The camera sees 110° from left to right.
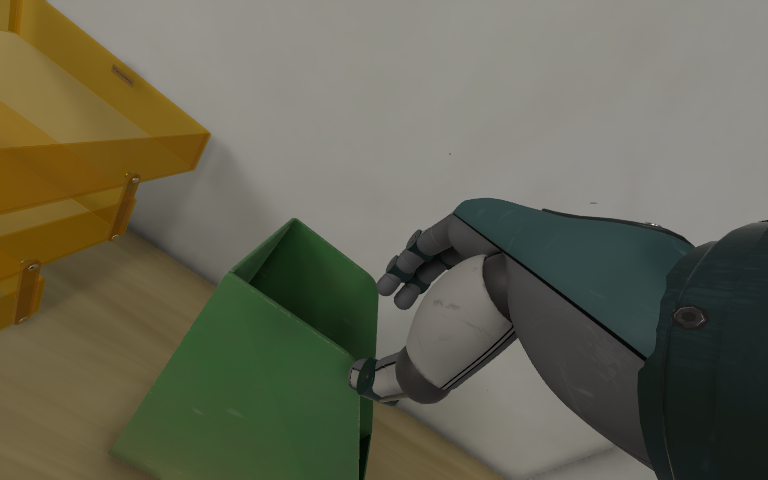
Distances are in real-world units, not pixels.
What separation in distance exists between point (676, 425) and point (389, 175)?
35.0 centimetres

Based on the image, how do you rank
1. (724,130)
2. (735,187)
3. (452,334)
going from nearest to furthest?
(452,334), (724,130), (735,187)

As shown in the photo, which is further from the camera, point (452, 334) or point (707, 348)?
point (452, 334)

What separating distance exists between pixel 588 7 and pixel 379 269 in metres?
0.388

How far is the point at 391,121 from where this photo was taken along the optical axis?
0.338 metres

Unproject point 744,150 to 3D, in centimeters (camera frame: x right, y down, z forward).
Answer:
(40.9, -10.2, 30.6)

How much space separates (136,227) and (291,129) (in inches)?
13.29

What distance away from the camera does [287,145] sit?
0.366 metres

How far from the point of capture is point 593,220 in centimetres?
7.2

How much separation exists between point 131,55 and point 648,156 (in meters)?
0.649

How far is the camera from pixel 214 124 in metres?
0.366

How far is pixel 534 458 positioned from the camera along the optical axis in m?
0.595

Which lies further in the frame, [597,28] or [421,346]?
[597,28]

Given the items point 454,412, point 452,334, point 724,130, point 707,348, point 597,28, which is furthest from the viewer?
point 454,412

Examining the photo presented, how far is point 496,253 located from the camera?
0.297 ft

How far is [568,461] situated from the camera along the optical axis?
1.919 ft

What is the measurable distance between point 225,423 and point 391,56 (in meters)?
0.400

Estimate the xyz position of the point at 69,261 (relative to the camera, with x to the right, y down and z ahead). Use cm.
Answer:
(-43.3, 3.0, 37.1)

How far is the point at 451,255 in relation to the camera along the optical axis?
0.555 feet

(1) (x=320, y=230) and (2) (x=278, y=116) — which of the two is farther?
(1) (x=320, y=230)

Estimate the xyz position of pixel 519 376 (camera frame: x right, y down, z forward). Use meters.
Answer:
(0.249, 0.251, 0.496)

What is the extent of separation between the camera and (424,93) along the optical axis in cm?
32.0

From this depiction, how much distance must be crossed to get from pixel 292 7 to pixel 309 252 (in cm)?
27.7
